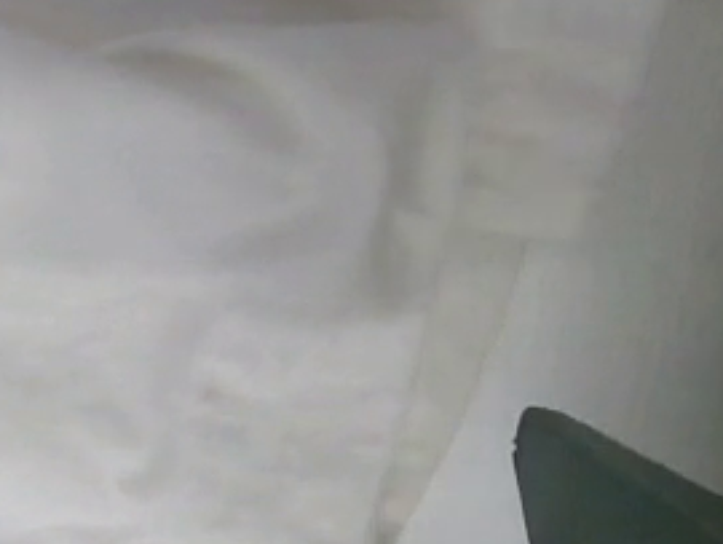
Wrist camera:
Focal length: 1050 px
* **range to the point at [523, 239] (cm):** 23.1
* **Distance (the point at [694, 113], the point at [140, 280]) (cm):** 12.0
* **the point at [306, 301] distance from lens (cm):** 23.5
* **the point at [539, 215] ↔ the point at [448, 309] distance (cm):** 2.9
